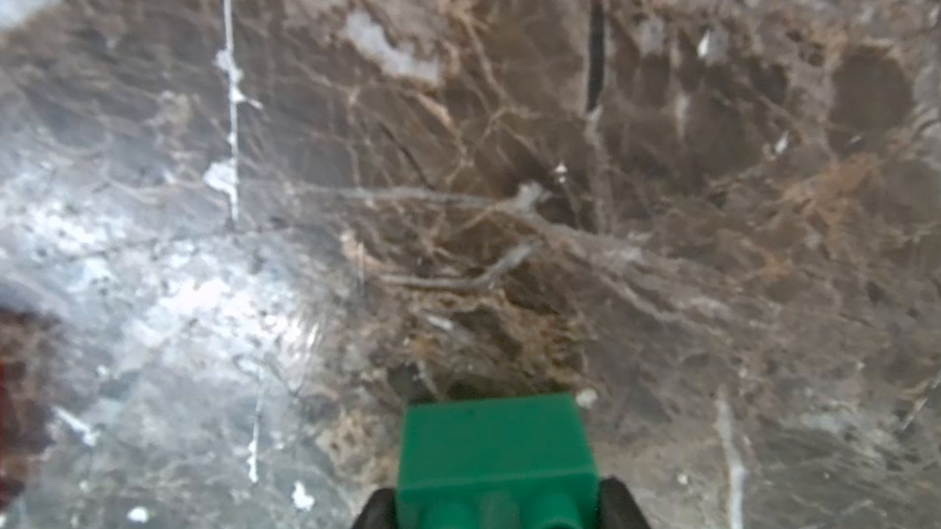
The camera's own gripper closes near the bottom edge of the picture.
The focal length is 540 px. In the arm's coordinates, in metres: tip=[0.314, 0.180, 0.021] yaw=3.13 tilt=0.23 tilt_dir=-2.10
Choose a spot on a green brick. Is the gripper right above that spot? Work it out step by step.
Green brick: pixel (498, 461)
Where the gripper would land: (502, 515)
Offset right in the picture ~ -0.002 m
Offset up in the picture ~ 0.015 m
Picture right, in the arm's axes = (cos(yaw), sin(yaw)) = (cos(3.13), sin(3.13)) = (-1.000, 0.012)
Picture up, in the arm's axes = (-sin(yaw), cos(yaw)) = (-0.012, -1.000)
Move = offset right * picture right + offset up * picture up = -0.002 * (-1.000, 0.012) + 0.015 * (-0.012, -1.000) = (0.002, -0.015) m
New position = tip + move = (0.314, 0.180) + (0.002, -0.015) = (0.316, 0.165) m
Distance to move = sqrt(0.002**2 + (-0.015)**2) = 0.015 m
Lined up (within 0.02 m)? 0.015 < 0.02, so yes
